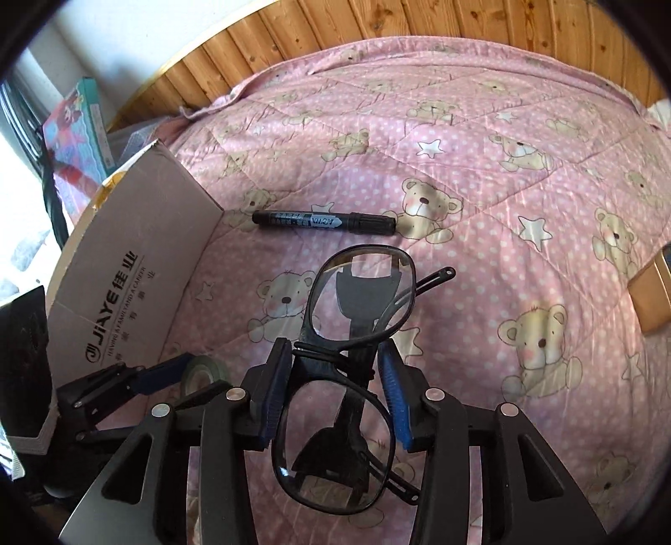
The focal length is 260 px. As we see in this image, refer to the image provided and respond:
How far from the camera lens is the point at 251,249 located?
22.6 centimetres

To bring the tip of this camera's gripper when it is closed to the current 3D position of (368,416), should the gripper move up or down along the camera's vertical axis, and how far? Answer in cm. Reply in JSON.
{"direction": "down", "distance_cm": 4.1}

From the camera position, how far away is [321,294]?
0.129 m

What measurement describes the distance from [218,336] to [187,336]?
0.131 ft

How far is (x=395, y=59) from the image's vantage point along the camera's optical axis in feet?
1.088

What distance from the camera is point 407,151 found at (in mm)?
218

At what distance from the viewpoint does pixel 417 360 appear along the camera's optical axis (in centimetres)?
13.6

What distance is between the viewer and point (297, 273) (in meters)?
0.194

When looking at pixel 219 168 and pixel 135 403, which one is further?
pixel 219 168

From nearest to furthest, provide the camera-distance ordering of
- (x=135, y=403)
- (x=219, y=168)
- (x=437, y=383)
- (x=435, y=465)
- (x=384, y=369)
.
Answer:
(x=435, y=465) → (x=384, y=369) → (x=437, y=383) → (x=135, y=403) → (x=219, y=168)

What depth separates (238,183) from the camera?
29.2 cm

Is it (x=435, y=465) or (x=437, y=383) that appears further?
(x=437, y=383)

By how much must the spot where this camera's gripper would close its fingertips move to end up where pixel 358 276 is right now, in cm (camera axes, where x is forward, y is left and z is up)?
(0.2, -1.2, 3.7)

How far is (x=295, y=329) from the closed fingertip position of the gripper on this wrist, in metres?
0.051

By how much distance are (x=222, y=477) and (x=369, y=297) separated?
98 millimetres

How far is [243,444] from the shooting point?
2.52 inches

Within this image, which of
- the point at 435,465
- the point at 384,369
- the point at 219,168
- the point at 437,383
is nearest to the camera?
the point at 435,465

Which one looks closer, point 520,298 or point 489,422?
point 489,422

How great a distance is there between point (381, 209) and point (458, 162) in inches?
3.45

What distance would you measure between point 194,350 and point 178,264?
3.41 inches

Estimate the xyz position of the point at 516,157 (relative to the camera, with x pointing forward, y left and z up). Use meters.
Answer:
(0.172, -0.168, 0.110)

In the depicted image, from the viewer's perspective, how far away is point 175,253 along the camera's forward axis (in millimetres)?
217

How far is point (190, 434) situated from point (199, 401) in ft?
0.233

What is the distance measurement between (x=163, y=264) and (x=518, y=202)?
0.309m

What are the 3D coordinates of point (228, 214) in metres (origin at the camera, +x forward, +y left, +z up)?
(0.268, 0.116, 0.071)

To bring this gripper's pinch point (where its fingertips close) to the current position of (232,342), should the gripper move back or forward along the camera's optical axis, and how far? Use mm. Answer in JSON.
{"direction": "forward", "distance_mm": 56}

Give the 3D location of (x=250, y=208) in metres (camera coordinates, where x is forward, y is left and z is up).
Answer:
(0.257, 0.086, 0.074)
